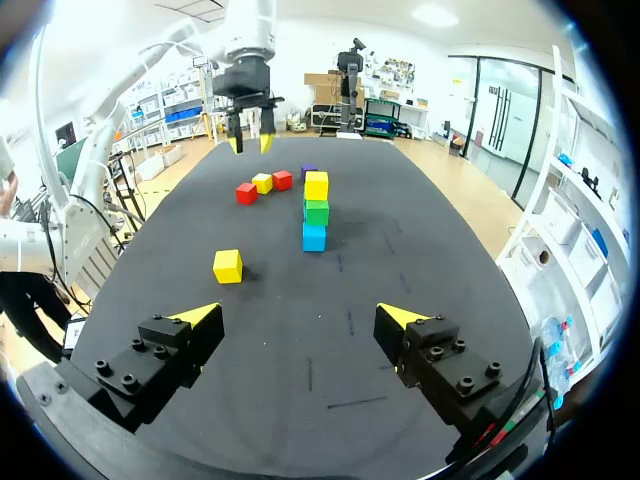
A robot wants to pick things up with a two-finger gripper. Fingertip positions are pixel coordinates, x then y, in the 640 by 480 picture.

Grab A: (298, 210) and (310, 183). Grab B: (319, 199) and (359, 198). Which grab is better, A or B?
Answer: A

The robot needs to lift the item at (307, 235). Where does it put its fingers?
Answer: [[295, 201], [337, 199]]

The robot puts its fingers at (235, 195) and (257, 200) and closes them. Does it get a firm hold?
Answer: Yes

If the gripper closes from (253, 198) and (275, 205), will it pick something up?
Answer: No

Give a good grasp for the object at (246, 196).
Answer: [[231, 195], [263, 200]]

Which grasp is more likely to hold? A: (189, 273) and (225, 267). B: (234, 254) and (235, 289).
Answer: B

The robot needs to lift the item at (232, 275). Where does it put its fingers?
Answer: [[212, 272], [250, 270]]

